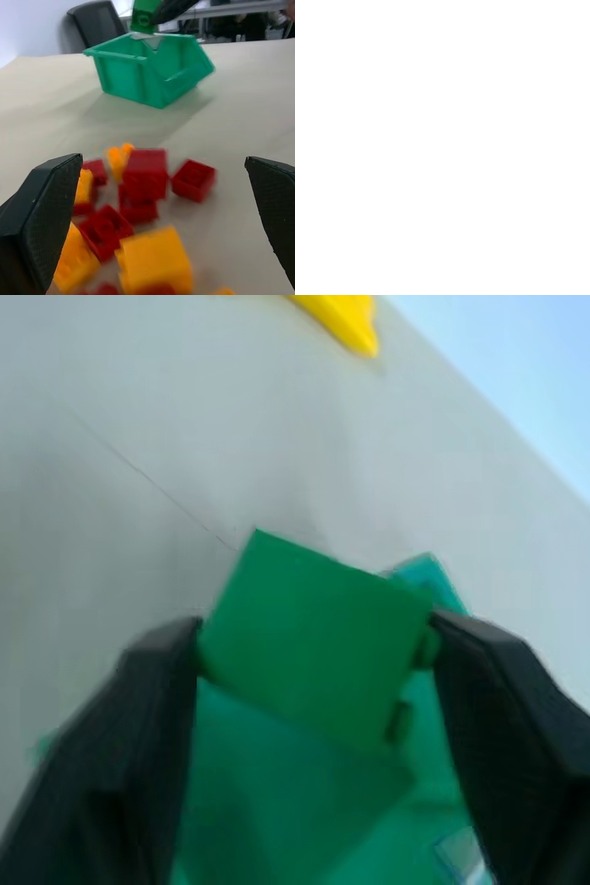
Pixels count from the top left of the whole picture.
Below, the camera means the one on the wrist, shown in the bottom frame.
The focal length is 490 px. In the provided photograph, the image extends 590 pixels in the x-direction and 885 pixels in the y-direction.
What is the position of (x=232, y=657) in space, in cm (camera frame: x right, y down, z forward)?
(-1.2, 1.3, 9.2)

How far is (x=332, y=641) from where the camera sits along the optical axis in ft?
0.296

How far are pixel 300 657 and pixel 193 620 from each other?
2.5 cm

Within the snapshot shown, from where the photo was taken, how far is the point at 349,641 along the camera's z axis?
0.296ft

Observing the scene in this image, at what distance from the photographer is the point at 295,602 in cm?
9.2

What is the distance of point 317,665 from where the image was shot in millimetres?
90

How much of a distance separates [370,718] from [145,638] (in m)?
0.043

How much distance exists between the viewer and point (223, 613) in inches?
3.67

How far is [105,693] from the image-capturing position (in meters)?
0.068

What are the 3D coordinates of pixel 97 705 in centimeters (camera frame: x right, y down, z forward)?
(-2.7, 1.6, 6.7)

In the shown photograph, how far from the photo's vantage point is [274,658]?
0.299 ft

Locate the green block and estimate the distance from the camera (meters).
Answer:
[312, 634], 0.091 meters

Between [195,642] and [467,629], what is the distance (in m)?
0.050

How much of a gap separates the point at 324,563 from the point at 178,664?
0.033 meters

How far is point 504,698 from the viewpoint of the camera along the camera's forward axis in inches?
2.71
